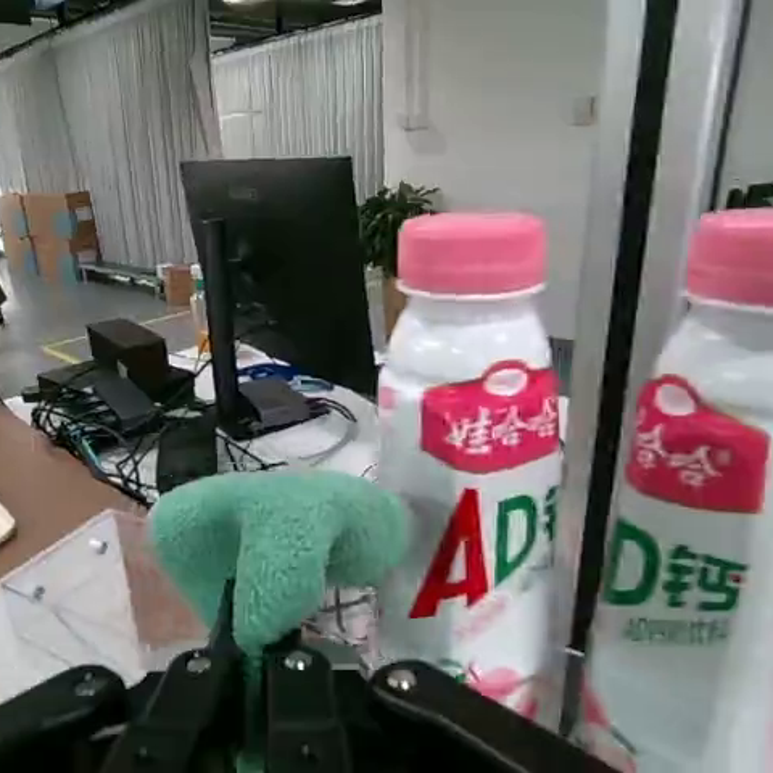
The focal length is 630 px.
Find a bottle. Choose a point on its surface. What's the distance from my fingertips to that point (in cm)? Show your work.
Where the fingertips would meet: at (269, 607), depth ≈ 15.6 cm
Bottle: at (467, 401), depth ≈ 16.7 cm
Forward = object depth − fingertip depth = 16.7 − 15.6 = 1.1 cm
Right of the fingertips ≈ 5.2 cm
Down from the fingertips ≈ -5.1 cm
Total distance = √(forward² + right² + down²) = √(1.1² + 5.2² + (-5.1)²) = 7.4 cm
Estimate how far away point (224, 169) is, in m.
0.985
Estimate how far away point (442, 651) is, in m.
0.191
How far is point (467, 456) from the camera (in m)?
0.168
